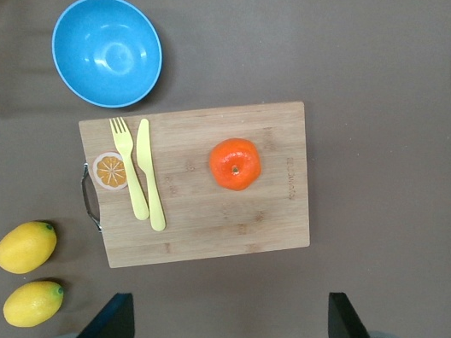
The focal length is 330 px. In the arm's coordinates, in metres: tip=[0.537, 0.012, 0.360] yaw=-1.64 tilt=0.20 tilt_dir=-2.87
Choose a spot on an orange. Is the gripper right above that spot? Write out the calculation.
Orange: pixel (234, 160)
Spot straight below the gripper: (229, 161)
Error right in the picture: about 0.007 m
Error up in the picture: about 0.001 m
Picture right, in the arm's axes = (cos(yaw), sin(yaw)) = (cos(-1.64), sin(-1.64)) = (-0.069, -0.998)
Picture up, in the arm's axes = (-sin(yaw), cos(yaw)) = (0.998, -0.069)
Move = error right * picture right + error up * picture up = 0.007 * (-0.069, -0.998) + 0.001 * (0.998, -0.069) = (0.001, -0.007) m
New position = tip + move = (0.537, 0.012) + (0.001, -0.007) = (0.538, 0.005) m
Distance to move = sqrt(0.001^2 + (-0.007)^2) = 0.007 m
Lined up (within 0.02 m)? 0.007 < 0.02, so yes
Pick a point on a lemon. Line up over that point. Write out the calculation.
Lemon: pixel (26, 247)
Spot straight below the gripper: (229, 161)
Error right in the picture: about -0.295 m
Error up in the picture: about -0.119 m
Picture right, in the arm's axes = (cos(yaw), sin(yaw)) = (cos(-1.64), sin(-1.64)) = (-0.069, -0.998)
Picture up, in the arm's axes = (-sin(yaw), cos(yaw)) = (0.998, -0.069)
Move = error right * picture right + error up * picture up = -0.295 * (-0.069, -0.998) + (-0.119) * (0.998, -0.069) = (-0.098, 0.303) m
New position = tip + move = (0.537, 0.012) + (-0.098, 0.303) = (0.439, 0.315) m
Distance to move = sqrt((-0.098)^2 + 0.303^2) = 0.318 m
Lined up before the move (within 0.02 m)? 0.318 >= 0.02, so no
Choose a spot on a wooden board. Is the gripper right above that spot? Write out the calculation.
Wooden board: pixel (213, 220)
Spot straight below the gripper: (229, 161)
Error right in the picture: about -0.030 m
Error up in the picture: about -0.107 m
Picture right, in the arm's axes = (cos(yaw), sin(yaw)) = (cos(-1.64), sin(-1.64)) = (-0.069, -0.998)
Picture up, in the arm's axes = (-sin(yaw), cos(yaw)) = (0.998, -0.069)
Move = error right * picture right + error up * picture up = -0.030 * (-0.069, -0.998) + (-0.107) * (0.998, -0.069) = (-0.105, 0.037) m
New position = tip + move = (0.537, 0.012) + (-0.105, 0.037) = (0.432, 0.049) m
Distance to move = sqrt((-0.105)^2 + 0.037^2) = 0.111 m
Lined up (within 0.02 m)? 0.111 >= 0.02, so no
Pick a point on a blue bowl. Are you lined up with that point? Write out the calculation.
Blue bowl: pixel (107, 45)
Spot straight below the gripper: (229, 161)
Error right in the picture: about -0.160 m
Error up in the picture: about 0.155 m
Picture right, in the arm's axes = (cos(yaw), sin(yaw)) = (cos(-1.64), sin(-1.64)) = (-0.069, -0.998)
Picture up, in the arm's axes = (-sin(yaw), cos(yaw)) = (0.998, -0.069)
Move = error right * picture right + error up * picture up = -0.160 * (-0.069, -0.998) + 0.155 * (0.998, -0.069) = (0.166, 0.149) m
New position = tip + move = (0.537, 0.012) + (0.166, 0.149) = (0.703, 0.161) m
Distance to move = sqrt(0.166^2 + 0.149^2) = 0.223 m
Lined up (within 0.02 m)? 0.223 >= 0.02, so no
